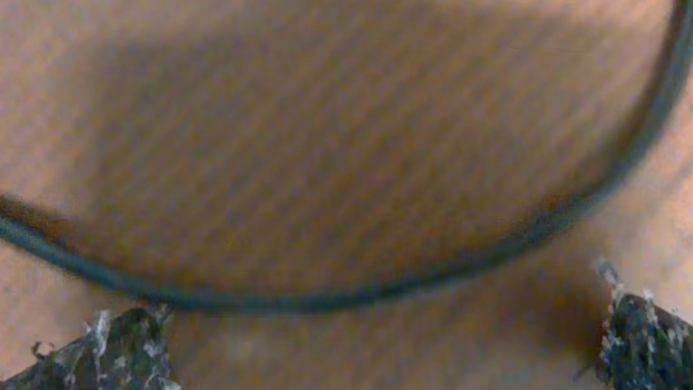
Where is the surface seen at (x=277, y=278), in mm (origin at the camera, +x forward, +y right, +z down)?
(102, -14, 17)

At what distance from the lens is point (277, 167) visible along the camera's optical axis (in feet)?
0.33

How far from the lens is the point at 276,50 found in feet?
0.33

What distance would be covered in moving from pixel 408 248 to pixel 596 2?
0.206 ft

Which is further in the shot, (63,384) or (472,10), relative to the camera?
(472,10)

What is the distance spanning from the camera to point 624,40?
9.7cm

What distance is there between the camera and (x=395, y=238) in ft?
0.33

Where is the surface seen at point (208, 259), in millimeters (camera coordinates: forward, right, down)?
(103, -28, 13)

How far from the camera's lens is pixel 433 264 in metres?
0.10

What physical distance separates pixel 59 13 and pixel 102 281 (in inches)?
2.20

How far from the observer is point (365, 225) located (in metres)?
0.10

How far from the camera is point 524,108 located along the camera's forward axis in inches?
3.89

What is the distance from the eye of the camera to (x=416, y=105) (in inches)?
3.92

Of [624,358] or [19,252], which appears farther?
[19,252]

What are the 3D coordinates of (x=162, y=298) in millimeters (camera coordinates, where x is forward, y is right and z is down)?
(103, -37, 21)

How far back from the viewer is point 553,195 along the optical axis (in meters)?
0.10

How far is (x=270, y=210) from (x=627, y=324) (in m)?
0.07

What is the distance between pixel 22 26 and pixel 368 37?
0.236 feet

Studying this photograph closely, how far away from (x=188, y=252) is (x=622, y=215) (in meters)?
0.09

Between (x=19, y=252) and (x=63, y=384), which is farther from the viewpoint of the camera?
(x=19, y=252)

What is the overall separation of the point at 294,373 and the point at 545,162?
66mm
